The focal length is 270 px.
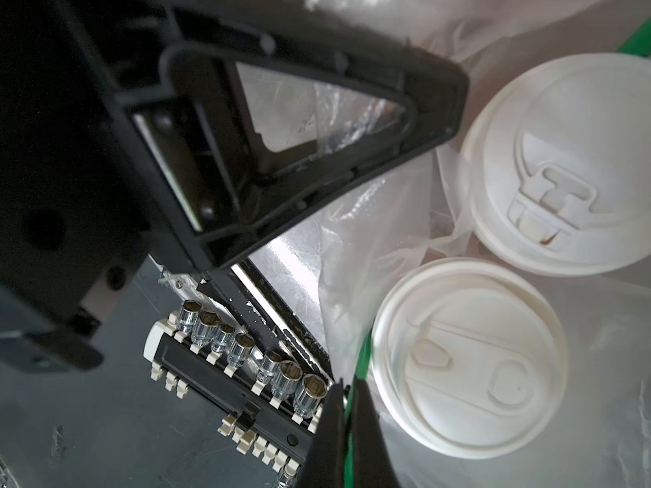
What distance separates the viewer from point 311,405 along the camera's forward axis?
302 millimetres

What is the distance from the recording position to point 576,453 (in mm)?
263

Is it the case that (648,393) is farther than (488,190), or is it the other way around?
(648,393)

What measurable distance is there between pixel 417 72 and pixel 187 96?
0.050 m

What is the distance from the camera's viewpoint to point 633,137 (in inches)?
3.97

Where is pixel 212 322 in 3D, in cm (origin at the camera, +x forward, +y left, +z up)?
(33.7, 13.5, -8.8)

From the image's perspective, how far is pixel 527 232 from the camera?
113mm

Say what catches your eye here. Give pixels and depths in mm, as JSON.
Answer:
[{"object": "green straw", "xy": [349, 472], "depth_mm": 63}]

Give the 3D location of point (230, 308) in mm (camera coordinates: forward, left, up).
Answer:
(358, 120, -77)

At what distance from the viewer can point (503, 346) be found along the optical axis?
0.382 ft

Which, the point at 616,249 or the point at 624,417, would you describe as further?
the point at 624,417

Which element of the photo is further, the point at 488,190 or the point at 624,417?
the point at 624,417

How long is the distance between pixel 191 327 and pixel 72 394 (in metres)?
0.249

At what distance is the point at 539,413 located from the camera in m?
0.115

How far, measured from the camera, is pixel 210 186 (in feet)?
0.240

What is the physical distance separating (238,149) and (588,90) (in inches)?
5.40

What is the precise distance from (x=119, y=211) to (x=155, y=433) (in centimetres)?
44.5

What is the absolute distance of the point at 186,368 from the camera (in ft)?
1.146
